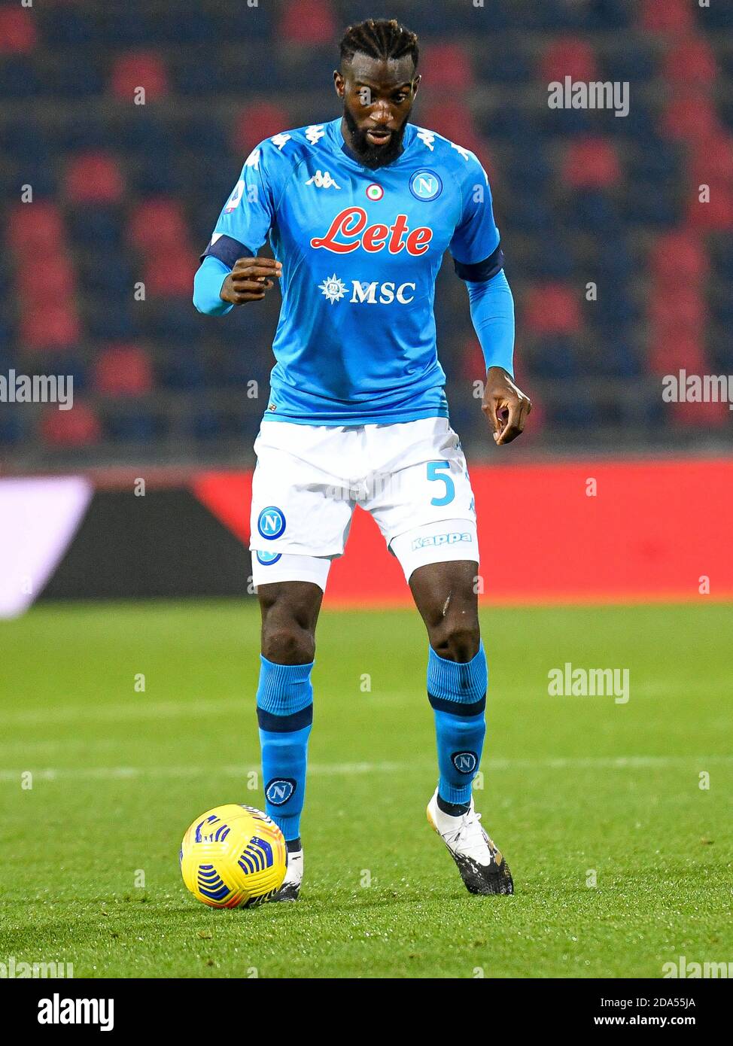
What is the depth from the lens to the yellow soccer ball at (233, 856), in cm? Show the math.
Opposite edges: (179, 856), (287, 856)
True size parallel to the image plane ≈ 27.2 cm
Size in pixels = 287 - 179 = 108 px
Focal length ≈ 1530 px
Depth = focal length · true size / size in pixels = 1530 · 27.2 / 108 = 385.3 cm
